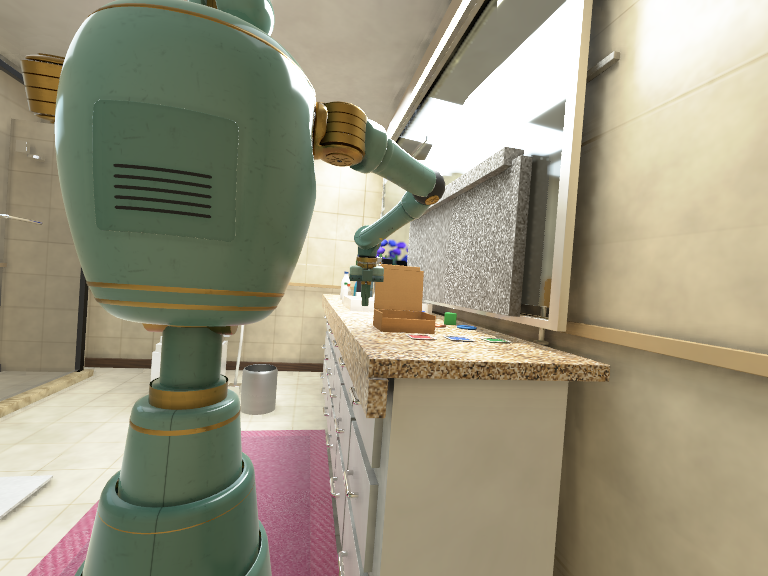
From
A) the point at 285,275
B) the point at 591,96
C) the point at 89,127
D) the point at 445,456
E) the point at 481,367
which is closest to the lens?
the point at 89,127

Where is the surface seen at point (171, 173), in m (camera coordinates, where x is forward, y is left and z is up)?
(0.472, 0.282, 0.152)

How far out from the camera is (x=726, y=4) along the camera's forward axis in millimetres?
689

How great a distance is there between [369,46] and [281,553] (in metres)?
2.94

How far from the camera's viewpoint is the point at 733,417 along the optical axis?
63.2cm

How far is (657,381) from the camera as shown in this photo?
0.77 meters

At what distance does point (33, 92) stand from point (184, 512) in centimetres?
71.8

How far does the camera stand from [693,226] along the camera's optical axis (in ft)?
2.37

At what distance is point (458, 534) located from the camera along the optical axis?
84.3 cm

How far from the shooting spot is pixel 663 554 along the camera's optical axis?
734 mm

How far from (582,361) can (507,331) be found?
1.625ft

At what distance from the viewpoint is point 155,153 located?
465mm

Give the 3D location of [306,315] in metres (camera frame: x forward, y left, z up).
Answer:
(4.020, 0.874, -0.310)

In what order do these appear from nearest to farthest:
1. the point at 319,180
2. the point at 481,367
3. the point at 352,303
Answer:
the point at 481,367 → the point at 352,303 → the point at 319,180

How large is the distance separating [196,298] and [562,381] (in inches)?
32.91

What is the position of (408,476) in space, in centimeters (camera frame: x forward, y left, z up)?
(81.4, -5.6, -43.0)

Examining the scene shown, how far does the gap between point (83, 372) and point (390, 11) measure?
12.437ft

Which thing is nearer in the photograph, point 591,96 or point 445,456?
point 445,456

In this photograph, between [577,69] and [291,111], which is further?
[577,69]

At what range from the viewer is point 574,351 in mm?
1016

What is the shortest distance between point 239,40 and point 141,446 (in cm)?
63.3

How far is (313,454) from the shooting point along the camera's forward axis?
6.811ft

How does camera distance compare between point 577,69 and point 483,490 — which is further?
point 577,69
